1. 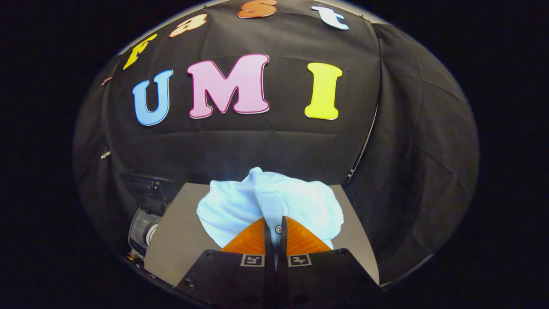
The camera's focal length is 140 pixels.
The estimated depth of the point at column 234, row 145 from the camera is 60.3 cm.
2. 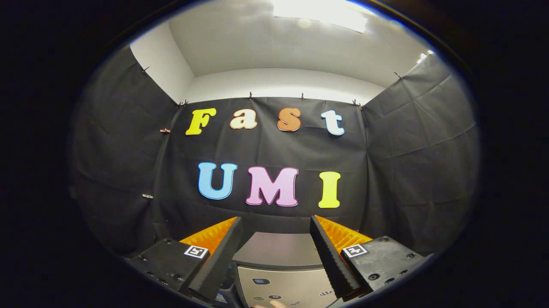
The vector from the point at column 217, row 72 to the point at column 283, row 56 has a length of 127.1 cm.
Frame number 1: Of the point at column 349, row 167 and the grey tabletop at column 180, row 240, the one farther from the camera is the point at column 349, row 167.
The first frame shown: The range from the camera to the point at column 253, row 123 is 55.4 cm.
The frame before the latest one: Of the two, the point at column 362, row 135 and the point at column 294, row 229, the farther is the point at column 362, row 135.
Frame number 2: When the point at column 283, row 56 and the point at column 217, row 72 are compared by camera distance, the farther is the point at column 217, row 72.
